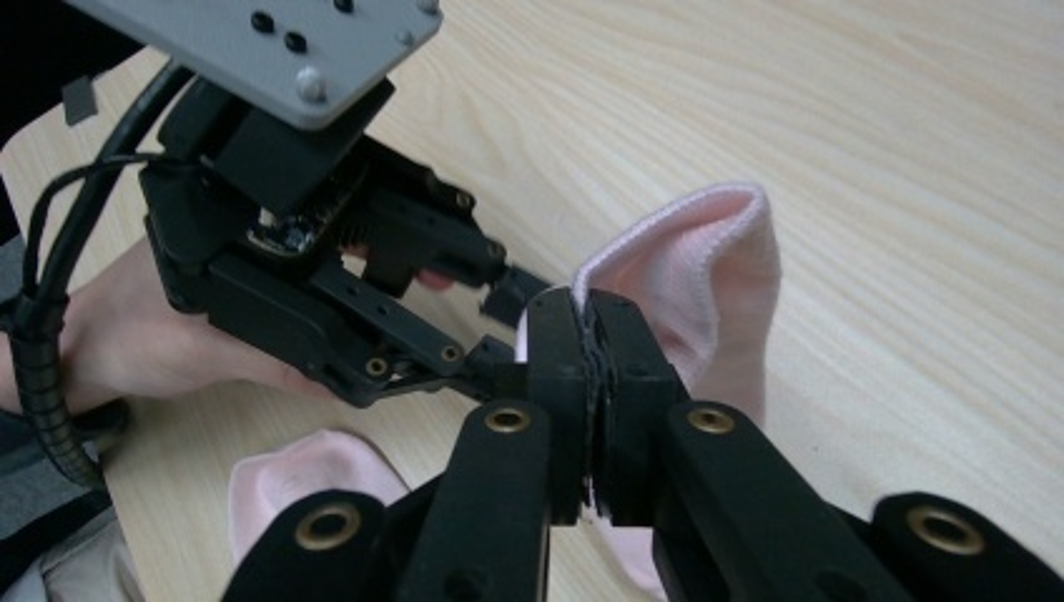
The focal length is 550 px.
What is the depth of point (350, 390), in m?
0.156
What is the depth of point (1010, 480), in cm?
18.2
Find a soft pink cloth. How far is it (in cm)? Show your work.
Position in the image: (329, 460)
Opposite edges: (228, 515), (381, 456)
Size in the image = √((381 - 228)² + (515 - 456)²) = 164 px
Physical size ≈ 6.8 cm
Distance from the camera = focal length · physical size / size in the image = 550 · 6.8 / 164 = 22.8 cm
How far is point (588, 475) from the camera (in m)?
0.083
